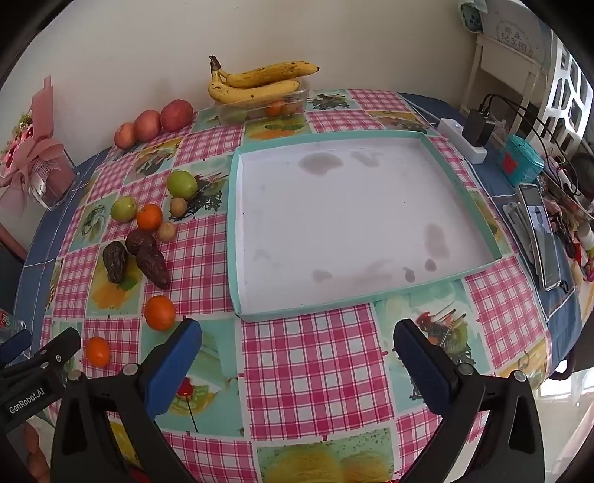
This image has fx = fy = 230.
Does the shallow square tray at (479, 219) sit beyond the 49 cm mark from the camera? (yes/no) No.
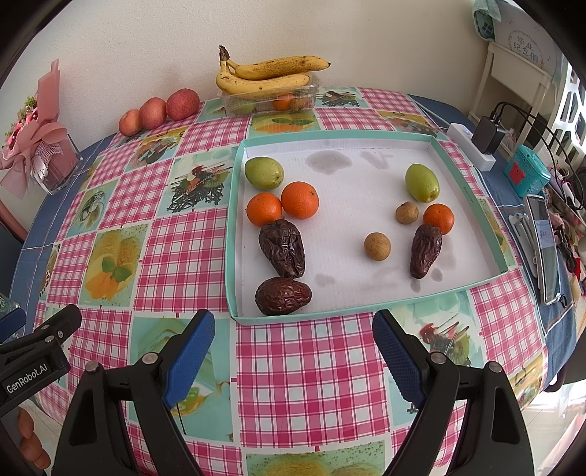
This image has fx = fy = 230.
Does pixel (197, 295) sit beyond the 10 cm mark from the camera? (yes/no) Yes.
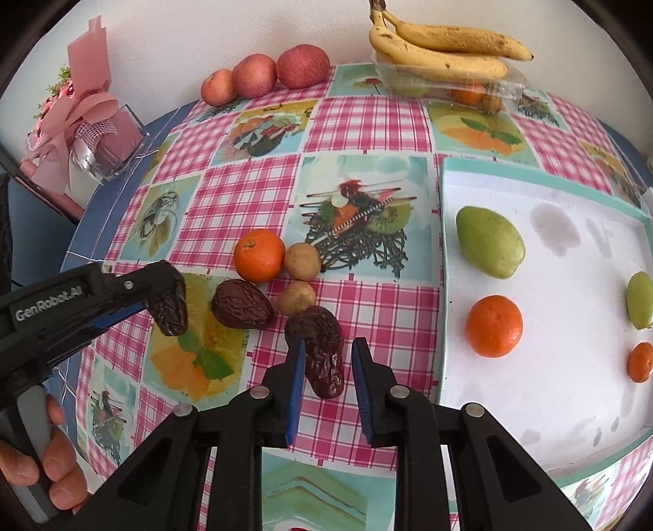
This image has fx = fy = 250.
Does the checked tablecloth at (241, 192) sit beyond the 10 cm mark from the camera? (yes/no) Yes.
